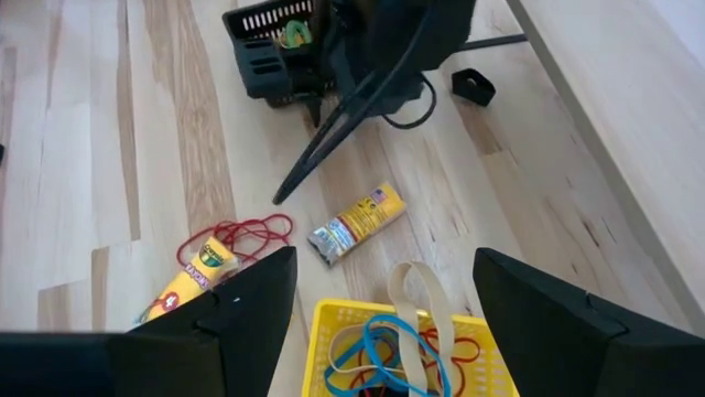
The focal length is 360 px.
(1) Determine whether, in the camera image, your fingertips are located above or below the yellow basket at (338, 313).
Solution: Above.
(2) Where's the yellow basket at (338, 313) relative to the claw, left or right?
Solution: Left.
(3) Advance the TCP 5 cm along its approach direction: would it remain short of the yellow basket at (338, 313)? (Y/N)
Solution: Y
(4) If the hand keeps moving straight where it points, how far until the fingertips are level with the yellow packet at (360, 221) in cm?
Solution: About 20.8 cm.
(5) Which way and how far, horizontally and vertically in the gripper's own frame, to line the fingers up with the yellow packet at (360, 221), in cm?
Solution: Left by 0.4 cm / down by 8.0 cm.
